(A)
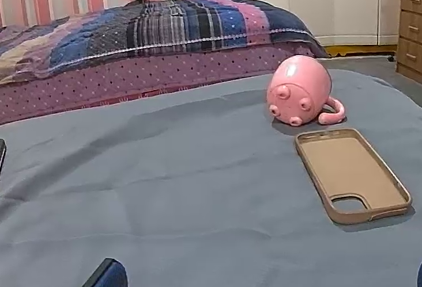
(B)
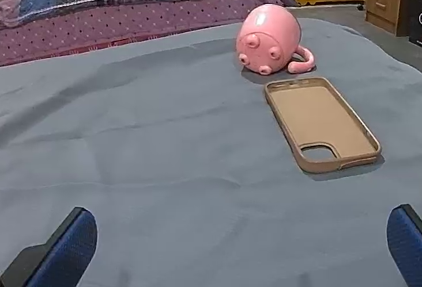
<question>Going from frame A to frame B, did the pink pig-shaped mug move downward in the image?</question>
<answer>no</answer>
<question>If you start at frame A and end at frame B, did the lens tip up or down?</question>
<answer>down</answer>
